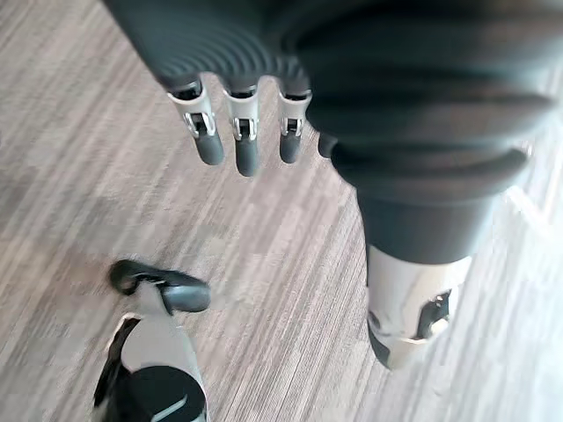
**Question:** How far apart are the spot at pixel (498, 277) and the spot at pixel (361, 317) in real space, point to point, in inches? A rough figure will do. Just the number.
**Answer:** 33

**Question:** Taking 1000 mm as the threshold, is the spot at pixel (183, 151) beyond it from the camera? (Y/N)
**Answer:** N.

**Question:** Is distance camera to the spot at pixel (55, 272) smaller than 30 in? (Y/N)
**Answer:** Y.

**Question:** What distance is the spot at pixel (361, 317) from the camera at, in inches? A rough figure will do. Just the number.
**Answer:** 32

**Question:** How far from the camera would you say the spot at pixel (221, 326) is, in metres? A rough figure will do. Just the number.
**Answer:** 0.62

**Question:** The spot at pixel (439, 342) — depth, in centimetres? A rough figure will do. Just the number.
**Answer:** 102

